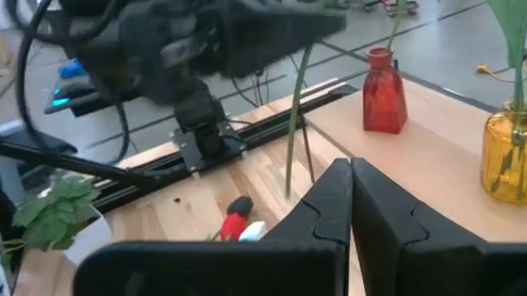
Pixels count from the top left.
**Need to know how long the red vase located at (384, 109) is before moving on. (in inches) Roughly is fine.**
close to 4 in

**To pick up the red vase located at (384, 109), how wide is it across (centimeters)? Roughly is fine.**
I'd say 5 cm.

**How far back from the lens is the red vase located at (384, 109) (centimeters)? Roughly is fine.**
It's about 47 cm away.

